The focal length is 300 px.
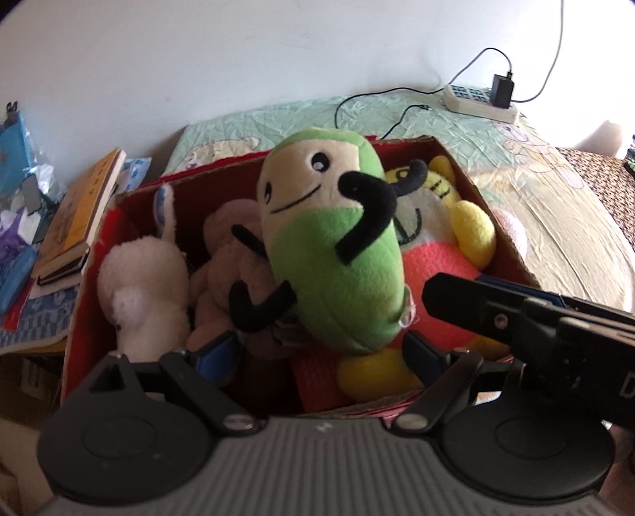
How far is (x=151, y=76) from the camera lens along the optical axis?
429mm

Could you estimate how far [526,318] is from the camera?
0.070 metres

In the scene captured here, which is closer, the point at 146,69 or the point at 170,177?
the point at 170,177

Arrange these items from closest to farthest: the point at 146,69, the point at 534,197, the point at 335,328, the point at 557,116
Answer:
the point at 335,328 < the point at 534,197 < the point at 146,69 < the point at 557,116

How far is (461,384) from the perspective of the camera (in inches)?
2.91

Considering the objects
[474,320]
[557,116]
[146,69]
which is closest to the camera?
[474,320]

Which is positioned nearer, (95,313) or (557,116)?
(95,313)

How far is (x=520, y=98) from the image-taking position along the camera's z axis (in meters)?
0.578

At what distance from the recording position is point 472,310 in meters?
0.092

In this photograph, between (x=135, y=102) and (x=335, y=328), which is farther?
(x=135, y=102)

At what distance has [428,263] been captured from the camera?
16.6 cm

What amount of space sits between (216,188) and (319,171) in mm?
122

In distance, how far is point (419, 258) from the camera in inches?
6.61

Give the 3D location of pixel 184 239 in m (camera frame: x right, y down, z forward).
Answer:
(-0.128, -0.021, 0.244)

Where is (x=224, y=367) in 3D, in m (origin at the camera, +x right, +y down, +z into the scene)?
(-0.043, 0.044, 0.114)

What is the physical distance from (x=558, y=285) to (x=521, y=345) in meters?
0.298

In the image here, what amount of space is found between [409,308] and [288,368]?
8.2 centimetres

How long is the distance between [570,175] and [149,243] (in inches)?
24.88

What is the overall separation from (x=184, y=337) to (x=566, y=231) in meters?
0.466

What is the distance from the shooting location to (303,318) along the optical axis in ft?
0.413

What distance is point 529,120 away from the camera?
1.639ft

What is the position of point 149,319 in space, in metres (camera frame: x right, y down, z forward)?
(-0.103, 0.033, 0.146)

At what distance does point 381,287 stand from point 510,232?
0.192 meters
